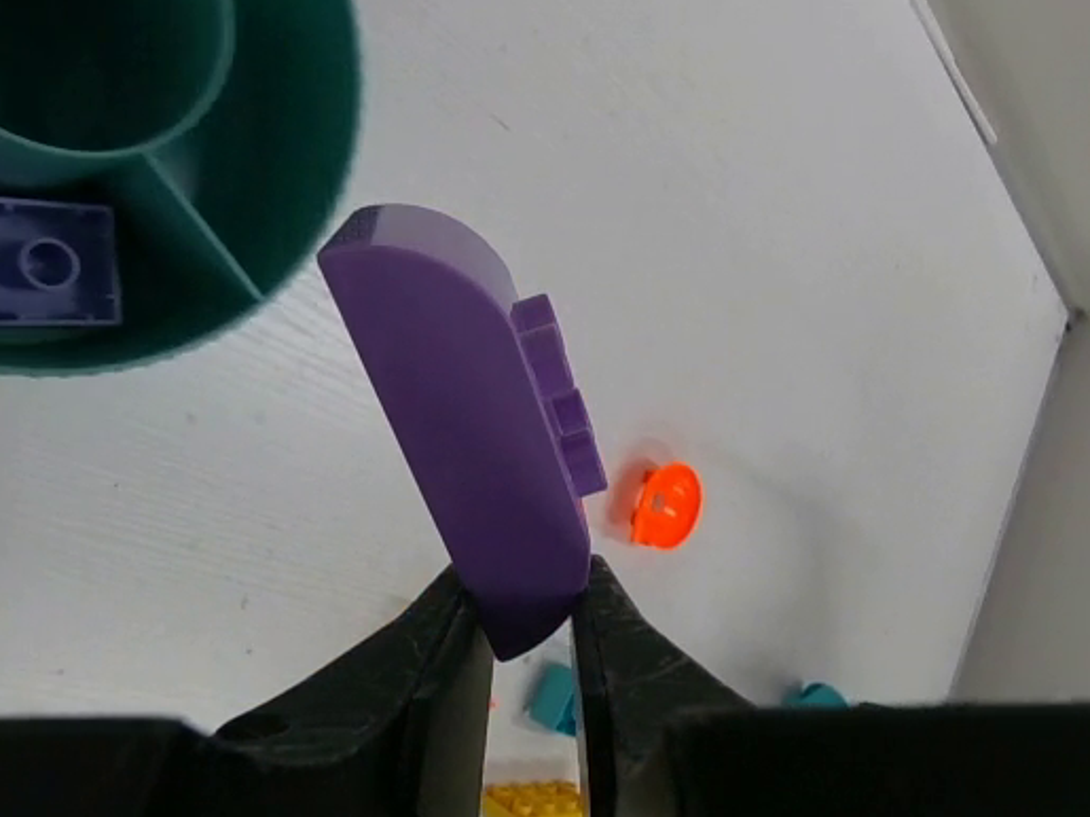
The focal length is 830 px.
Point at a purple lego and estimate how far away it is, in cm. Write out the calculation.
Position in the image: (466, 369)
Endpoints: (403, 448), (569, 374)
Size in the image = sqrt((569 - 403)^2 + (448 - 374)^2) = 182 px
Real size: about 2.4 cm
Depth = focal length * real size / size in the image = 830 * 2.4 / 182 = 10.9 cm
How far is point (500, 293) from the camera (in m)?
0.106
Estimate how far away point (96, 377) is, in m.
0.269
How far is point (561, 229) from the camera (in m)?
0.388
